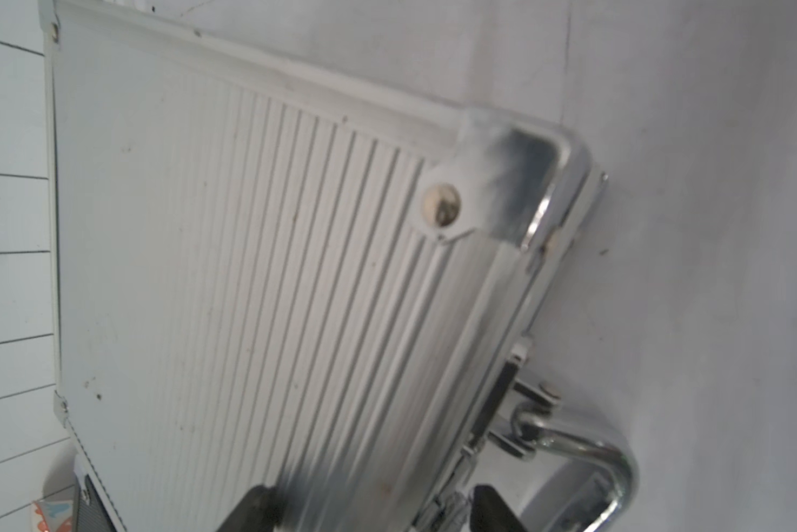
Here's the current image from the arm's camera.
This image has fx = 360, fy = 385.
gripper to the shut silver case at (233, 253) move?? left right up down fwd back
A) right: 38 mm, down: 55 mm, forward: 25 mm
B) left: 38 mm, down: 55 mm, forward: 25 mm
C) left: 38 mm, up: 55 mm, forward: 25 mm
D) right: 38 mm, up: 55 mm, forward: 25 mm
C
